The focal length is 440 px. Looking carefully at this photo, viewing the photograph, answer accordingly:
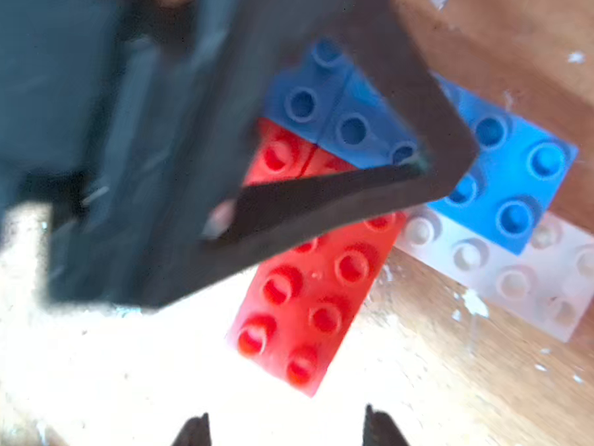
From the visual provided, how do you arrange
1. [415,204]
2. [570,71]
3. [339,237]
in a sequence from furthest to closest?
[570,71], [339,237], [415,204]

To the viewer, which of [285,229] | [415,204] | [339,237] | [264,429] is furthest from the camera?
[264,429]

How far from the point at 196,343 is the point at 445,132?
0.434ft

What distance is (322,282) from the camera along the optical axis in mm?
140

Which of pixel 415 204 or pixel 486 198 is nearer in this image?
pixel 415 204

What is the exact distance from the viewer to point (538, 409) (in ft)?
0.566

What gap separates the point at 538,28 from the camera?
161 millimetres

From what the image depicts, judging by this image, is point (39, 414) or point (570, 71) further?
point (39, 414)

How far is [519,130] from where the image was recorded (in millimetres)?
143

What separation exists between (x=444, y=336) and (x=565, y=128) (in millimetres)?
85

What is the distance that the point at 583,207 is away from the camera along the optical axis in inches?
6.47

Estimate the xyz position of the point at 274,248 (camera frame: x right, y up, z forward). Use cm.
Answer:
(-0.5, -0.4, 9.1)

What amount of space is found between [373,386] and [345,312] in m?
0.054

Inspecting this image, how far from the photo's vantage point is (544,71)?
162 mm

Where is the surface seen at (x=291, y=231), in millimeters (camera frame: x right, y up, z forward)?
(-1, -1, 92)

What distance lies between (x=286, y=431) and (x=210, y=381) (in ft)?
0.119

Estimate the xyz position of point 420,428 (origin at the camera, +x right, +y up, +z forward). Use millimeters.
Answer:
(48, -73, 179)

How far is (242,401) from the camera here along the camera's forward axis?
18.7 centimetres

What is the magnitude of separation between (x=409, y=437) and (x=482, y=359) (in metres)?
0.040

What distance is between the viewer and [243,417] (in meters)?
0.188

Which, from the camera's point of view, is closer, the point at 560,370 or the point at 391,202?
the point at 391,202

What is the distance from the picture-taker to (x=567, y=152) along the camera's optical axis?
142mm

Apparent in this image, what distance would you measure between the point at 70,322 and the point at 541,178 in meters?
0.193
